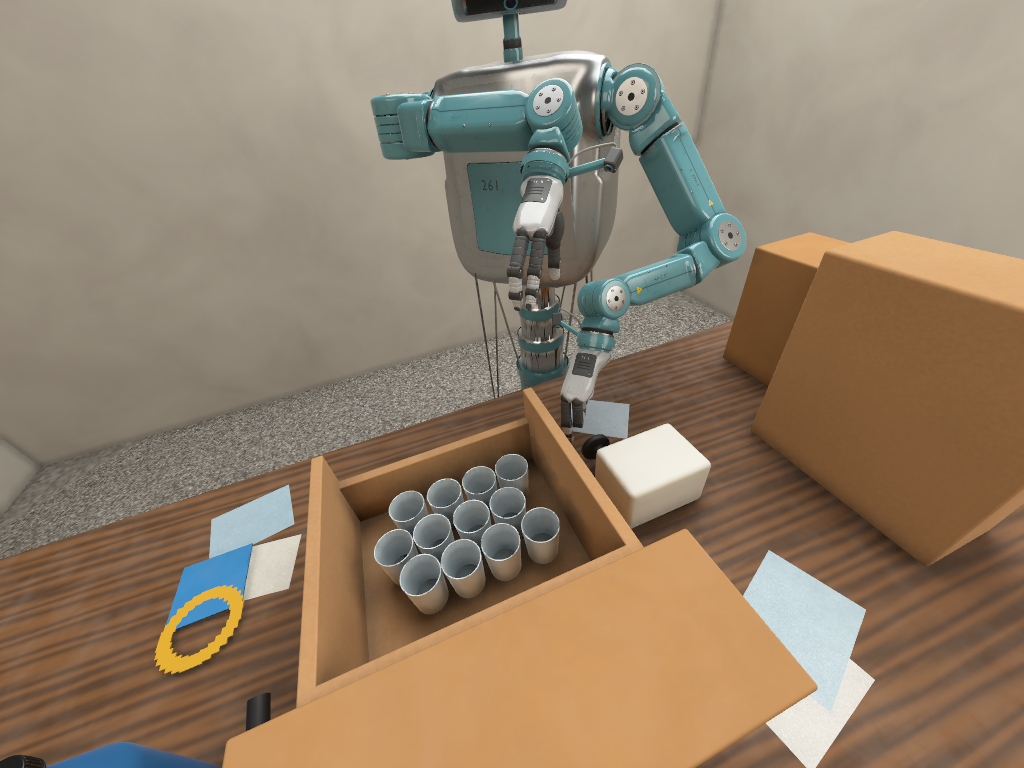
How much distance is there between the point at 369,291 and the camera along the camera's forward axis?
2.046 m

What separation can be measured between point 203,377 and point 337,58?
1.644 m

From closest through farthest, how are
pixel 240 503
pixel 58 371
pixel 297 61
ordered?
pixel 240 503, pixel 297 61, pixel 58 371

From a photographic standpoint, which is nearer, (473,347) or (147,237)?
(147,237)

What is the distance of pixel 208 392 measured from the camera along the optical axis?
2039 millimetres

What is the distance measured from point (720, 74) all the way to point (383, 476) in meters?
2.603

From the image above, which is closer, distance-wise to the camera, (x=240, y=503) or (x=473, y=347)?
(x=240, y=503)

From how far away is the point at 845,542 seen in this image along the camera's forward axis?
0.532 metres

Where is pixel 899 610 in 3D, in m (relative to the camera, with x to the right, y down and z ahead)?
(0.476, 0.278, 0.463)

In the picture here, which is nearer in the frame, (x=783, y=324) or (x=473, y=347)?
(x=783, y=324)

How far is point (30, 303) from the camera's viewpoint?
157.7 centimetres

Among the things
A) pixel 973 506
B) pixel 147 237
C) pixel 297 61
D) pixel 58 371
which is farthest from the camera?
pixel 58 371

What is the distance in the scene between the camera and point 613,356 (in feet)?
7.210

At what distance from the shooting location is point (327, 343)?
212.3 centimetres

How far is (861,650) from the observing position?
436 mm

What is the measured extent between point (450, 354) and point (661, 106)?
6.156ft

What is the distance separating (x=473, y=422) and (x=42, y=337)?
217.8cm

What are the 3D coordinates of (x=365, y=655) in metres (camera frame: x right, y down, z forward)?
(-0.178, 0.329, 0.456)

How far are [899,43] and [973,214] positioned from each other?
66.5cm

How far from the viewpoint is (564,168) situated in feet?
1.620

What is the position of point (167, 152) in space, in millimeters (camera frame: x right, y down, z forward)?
(-1349, -907, 1474)

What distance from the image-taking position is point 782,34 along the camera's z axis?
1667mm

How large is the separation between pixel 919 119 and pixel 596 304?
172.9 centimetres
